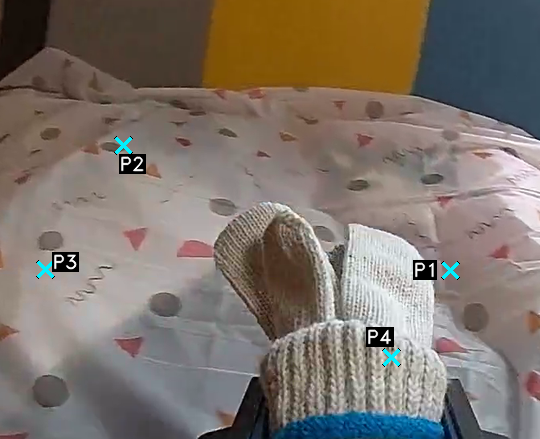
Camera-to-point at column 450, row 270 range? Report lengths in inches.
20.9 in
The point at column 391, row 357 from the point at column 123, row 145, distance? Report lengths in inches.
22.2 in
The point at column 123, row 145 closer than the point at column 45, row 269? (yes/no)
no
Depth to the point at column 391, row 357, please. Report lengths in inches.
3.8 in
